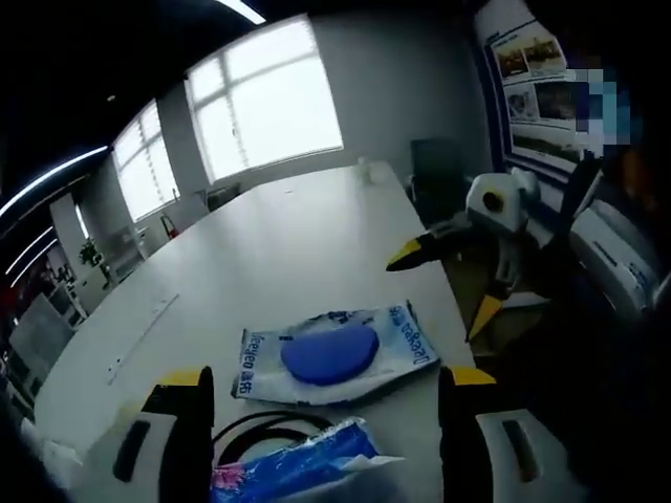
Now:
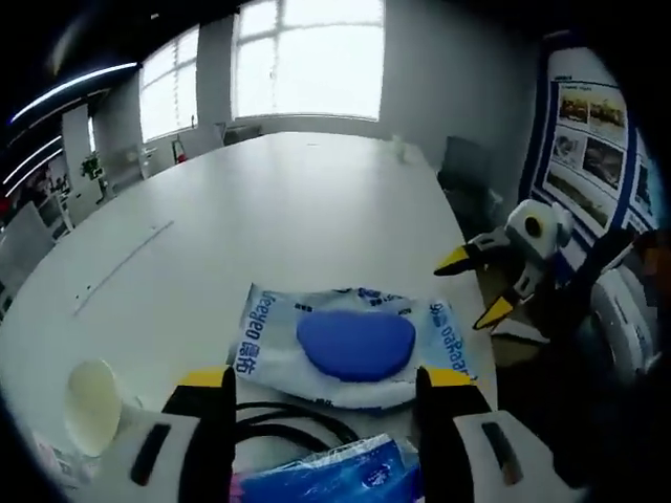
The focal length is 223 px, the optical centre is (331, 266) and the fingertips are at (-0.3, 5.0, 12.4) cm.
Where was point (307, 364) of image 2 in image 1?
[291, 378]
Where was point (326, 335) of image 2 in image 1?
[304, 354]
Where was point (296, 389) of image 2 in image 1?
[283, 397]
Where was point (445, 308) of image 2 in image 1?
[403, 308]
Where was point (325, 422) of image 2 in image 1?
[314, 422]
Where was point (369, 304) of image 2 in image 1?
[338, 322]
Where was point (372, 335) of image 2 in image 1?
[340, 346]
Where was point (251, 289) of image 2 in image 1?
[244, 333]
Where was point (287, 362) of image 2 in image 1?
[275, 379]
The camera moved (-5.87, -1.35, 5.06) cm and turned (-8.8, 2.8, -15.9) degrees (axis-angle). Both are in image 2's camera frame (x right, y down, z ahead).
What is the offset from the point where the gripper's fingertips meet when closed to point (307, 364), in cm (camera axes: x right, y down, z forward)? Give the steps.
Match in image 1: (291, 378)
Lens distortion: too large to triangulate
Depth by eye ≈ 16.9 cm
Right of the camera ≈ -1.9 cm
Down from the camera ≈ 8.1 cm
From the fingertips = (right, down, depth) - fingertips = (-1.9, 8.1, 16.9) - (-0.3, 5.0, 12.4) = (-1.6, 3.1, 4.5) cm
Is that point where the fingertips would close? no
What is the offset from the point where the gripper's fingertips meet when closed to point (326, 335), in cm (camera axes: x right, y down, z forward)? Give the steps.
Match in image 1: (304, 354)
Lens distortion: too large to triangulate
Depth by eye ≈ 18.8 cm
Right of the camera ≈ -0.4 cm
Down from the camera ≈ 6.1 cm
From the fingertips = (right, down, depth) - fingertips = (-0.4, 6.1, 18.8) - (-0.3, 5.0, 12.4) = (-0.1, 1.1, 6.4) cm
Is that point where the fingertips would close? no
